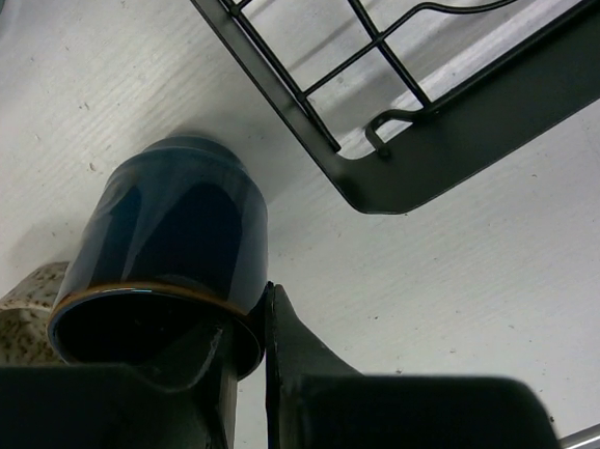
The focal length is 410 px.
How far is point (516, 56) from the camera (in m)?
0.14
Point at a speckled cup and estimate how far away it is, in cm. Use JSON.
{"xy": [5, 335], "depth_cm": 20.2}
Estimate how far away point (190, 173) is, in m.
0.13
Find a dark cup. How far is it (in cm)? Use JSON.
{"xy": [171, 257], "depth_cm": 11.1}
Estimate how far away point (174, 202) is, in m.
0.12
